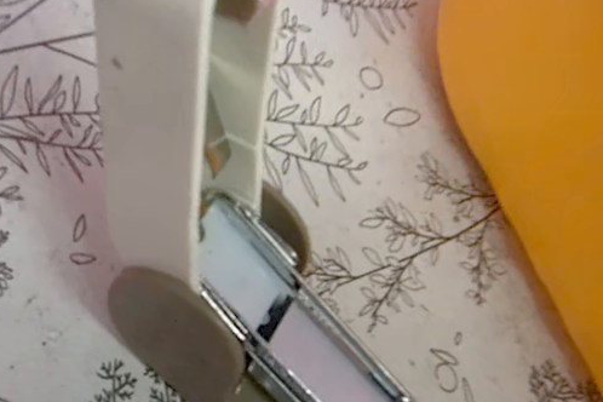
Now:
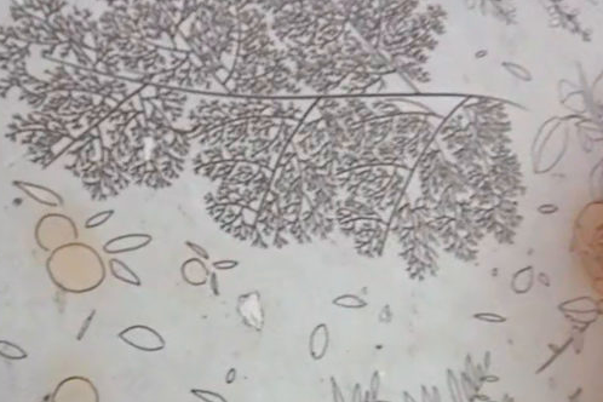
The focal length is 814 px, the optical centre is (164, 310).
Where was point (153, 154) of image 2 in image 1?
out of view
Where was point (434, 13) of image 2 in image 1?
out of view
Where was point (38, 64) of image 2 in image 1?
out of view
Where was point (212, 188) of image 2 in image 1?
out of view
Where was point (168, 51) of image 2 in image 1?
out of view
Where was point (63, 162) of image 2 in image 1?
out of view
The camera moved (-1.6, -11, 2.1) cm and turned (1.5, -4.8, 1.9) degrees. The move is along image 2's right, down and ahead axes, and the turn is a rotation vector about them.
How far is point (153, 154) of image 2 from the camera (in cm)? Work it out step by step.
In image 1: out of view, so can't triangulate
Estimated depth ~ 17.1 cm
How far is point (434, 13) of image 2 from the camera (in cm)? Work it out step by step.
In image 1: out of view, so can't triangulate
Estimated depth ~ 21.2 cm
